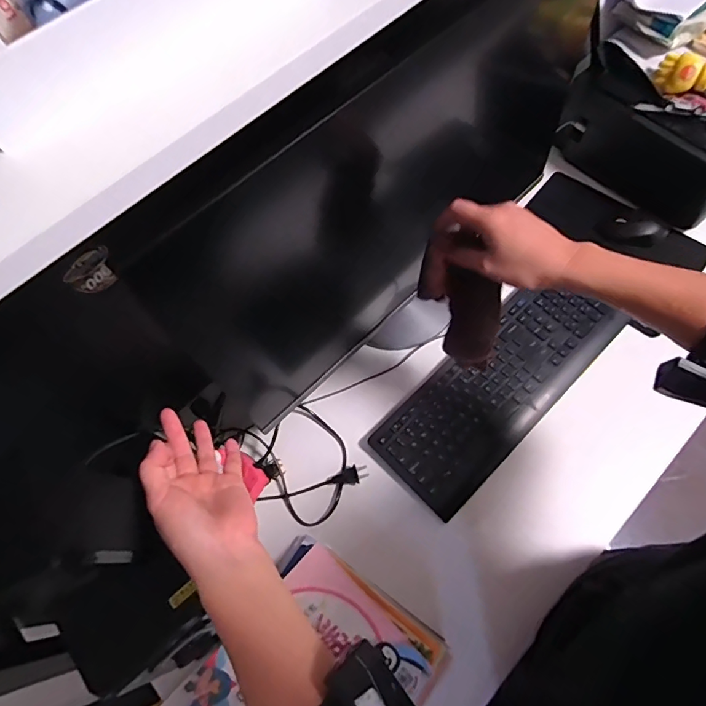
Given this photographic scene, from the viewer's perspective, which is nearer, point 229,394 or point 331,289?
point 229,394

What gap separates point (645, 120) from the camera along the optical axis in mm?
702

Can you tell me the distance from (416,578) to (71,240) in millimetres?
561

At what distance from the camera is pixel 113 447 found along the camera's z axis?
43.6cm

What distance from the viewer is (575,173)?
0.84 meters

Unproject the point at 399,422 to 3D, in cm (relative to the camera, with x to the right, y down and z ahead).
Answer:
(6.5, 9.7, 65.3)

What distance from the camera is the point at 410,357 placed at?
0.71 m

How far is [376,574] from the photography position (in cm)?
59.9

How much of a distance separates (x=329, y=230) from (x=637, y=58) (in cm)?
55.4

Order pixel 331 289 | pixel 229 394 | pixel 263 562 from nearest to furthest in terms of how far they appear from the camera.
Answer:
1. pixel 263 562
2. pixel 229 394
3. pixel 331 289

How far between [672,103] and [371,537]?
0.76m

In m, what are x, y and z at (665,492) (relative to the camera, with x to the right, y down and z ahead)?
(0.885, 0.397, 1.316)

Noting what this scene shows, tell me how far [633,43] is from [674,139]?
0.17 meters

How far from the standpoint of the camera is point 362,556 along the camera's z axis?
60.7 cm

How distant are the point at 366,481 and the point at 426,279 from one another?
301 millimetres

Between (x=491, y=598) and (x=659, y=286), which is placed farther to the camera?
(x=491, y=598)

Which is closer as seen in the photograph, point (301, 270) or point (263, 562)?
point (263, 562)

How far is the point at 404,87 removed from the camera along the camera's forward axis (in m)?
0.81

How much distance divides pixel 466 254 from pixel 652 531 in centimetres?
128.8

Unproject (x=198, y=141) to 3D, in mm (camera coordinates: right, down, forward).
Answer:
(-72, -100, 218)

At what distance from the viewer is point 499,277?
431 millimetres

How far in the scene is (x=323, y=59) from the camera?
0.773ft

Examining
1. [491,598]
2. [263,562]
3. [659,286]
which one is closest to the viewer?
[263,562]
